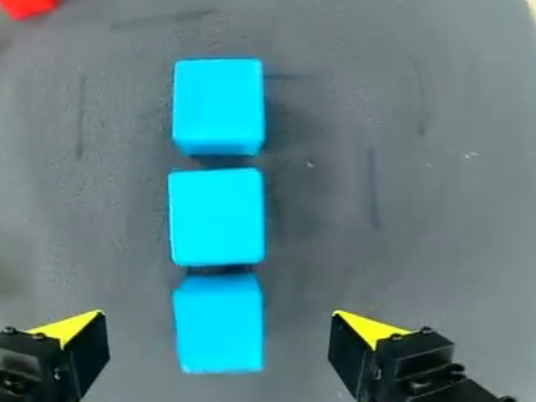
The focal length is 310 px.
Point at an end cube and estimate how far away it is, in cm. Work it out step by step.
Location: (217, 325)
Opposite edges: (175, 325), (264, 321)
Apparent size = sqrt((264 - 175)^2 + (325 - 321)^2) = 89 px
Real size ≈ 3.0 cm
Depth = focal length * real size / apparent size = 310 * 3.0 / 89 = 10.4 cm
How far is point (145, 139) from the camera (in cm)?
13.1
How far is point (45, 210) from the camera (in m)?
0.13
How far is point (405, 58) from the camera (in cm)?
13.0
